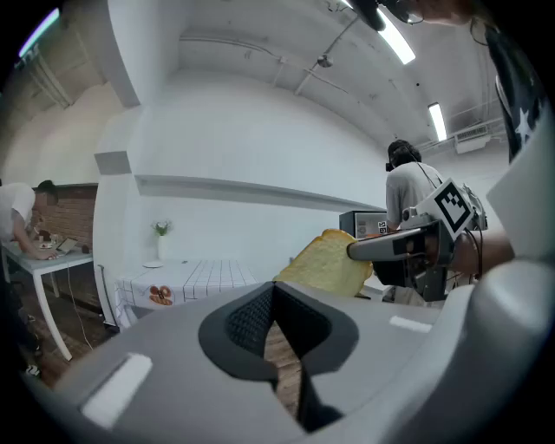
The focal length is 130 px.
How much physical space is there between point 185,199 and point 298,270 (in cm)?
124.1

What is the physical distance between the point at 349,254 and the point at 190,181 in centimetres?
128.8

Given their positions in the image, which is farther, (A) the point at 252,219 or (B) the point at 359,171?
(B) the point at 359,171

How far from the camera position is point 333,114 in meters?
1.666

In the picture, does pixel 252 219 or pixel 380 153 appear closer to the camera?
pixel 252 219

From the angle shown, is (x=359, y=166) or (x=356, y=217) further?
(x=359, y=166)

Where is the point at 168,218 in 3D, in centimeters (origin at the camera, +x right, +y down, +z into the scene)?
(-95.2, -1.5, 97.6)

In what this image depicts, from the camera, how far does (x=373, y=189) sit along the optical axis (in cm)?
181.7

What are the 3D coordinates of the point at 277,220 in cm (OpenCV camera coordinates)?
(1.4, 1.0, 134.0)

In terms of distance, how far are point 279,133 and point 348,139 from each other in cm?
123.4

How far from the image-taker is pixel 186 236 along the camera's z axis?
102.4cm

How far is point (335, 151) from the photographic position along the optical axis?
5.085 feet

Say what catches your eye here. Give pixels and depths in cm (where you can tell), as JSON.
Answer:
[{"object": "small white dish", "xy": [153, 264]}, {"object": "slice", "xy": [328, 264], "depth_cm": 16.8}]

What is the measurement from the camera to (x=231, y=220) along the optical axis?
1178mm

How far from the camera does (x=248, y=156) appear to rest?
1119 millimetres

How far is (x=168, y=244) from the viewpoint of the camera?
0.961 m

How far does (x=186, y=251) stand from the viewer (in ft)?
3.331

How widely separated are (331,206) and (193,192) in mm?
1580
